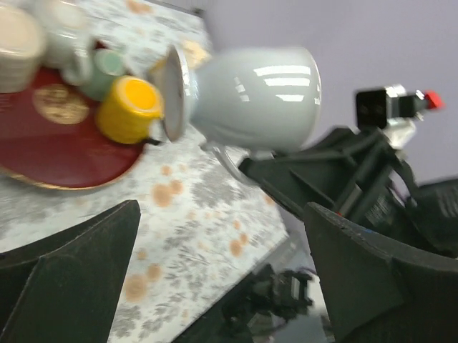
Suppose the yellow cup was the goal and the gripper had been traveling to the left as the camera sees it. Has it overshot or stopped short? Stopped short.
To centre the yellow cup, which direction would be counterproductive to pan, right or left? Right.
